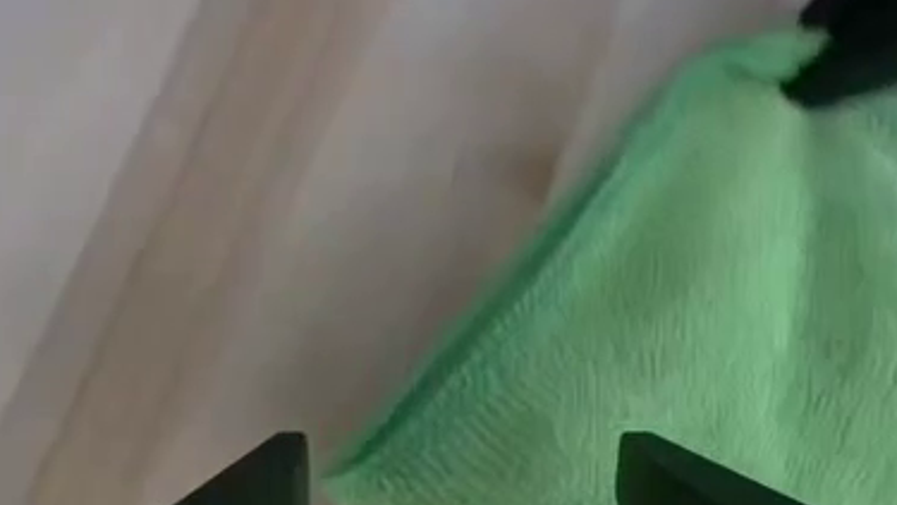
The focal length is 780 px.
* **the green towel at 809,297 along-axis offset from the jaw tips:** 5.9 cm
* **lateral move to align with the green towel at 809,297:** 7.3 cm to the right
